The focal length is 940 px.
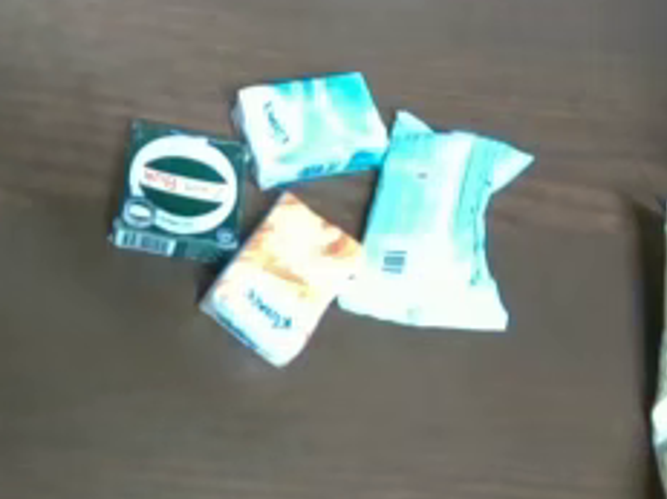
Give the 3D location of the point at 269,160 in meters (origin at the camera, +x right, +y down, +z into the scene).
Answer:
(-0.035, -0.046, 0.501)

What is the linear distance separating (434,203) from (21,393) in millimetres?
232

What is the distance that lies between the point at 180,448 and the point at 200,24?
0.828 feet

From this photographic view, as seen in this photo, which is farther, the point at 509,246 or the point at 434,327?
the point at 509,246

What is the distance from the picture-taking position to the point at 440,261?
0.495 meters

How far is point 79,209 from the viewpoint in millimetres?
480

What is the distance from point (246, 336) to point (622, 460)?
0.696 ft

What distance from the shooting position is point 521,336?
53.4cm

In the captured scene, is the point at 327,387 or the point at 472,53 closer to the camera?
the point at 327,387

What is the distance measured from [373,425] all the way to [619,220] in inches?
8.04

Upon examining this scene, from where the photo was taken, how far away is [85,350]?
17.67 inches

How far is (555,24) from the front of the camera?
64.1 cm

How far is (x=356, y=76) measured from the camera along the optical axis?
1.757ft

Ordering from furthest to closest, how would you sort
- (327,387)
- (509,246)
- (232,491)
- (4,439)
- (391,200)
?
(509,246) > (391,200) > (327,387) > (232,491) > (4,439)

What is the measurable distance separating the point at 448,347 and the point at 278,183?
125 mm

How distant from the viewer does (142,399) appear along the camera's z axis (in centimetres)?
44.9

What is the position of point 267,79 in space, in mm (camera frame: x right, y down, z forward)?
(-41, -97, 553)

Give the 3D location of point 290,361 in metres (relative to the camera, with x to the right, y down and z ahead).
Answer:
(-0.023, 0.058, 0.484)

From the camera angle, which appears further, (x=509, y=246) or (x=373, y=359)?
(x=509, y=246)

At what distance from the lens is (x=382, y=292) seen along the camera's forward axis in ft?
1.624

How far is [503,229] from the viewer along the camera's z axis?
0.561 metres

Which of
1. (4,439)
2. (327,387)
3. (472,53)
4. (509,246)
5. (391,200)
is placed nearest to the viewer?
(4,439)

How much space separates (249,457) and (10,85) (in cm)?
23.9
